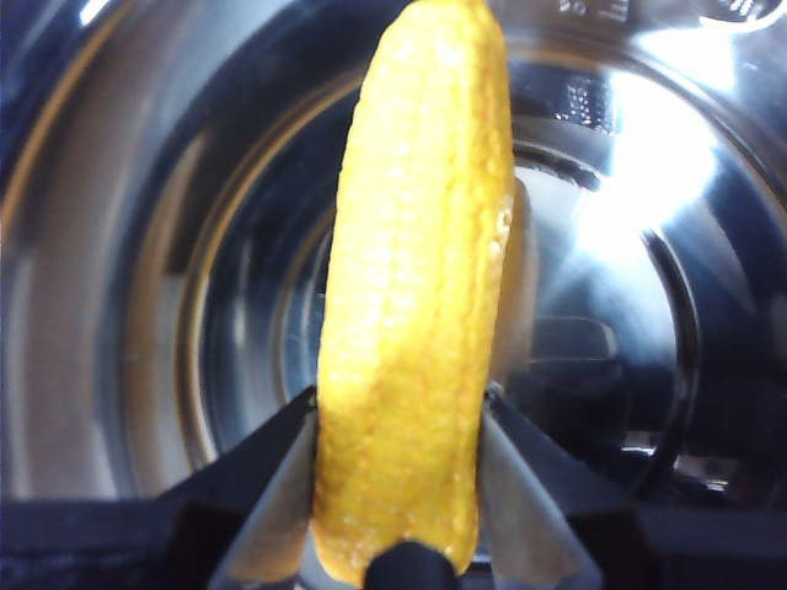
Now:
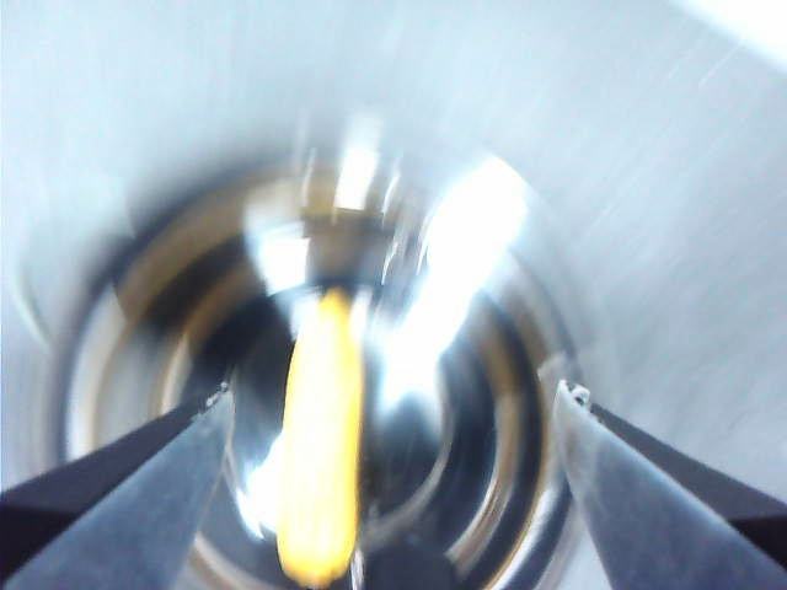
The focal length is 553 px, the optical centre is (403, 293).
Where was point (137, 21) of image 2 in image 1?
out of view
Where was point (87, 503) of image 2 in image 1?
on the gripper
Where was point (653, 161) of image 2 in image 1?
out of view
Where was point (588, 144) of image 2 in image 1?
out of view
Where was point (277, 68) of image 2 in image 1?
out of view
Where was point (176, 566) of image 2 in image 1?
on the gripper
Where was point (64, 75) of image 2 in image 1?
out of view
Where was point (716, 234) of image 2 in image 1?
out of view
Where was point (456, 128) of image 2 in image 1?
out of view
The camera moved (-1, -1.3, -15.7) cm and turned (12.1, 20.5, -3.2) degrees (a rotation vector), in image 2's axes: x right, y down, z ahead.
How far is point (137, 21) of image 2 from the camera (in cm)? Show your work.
Same point in image 1: out of view, so can't triangulate
Estimated depth: about 41.4 cm
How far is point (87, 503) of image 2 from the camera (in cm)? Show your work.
Same point in image 1: it moves with the camera, so can't triangulate
Estimated depth: about 7.7 cm
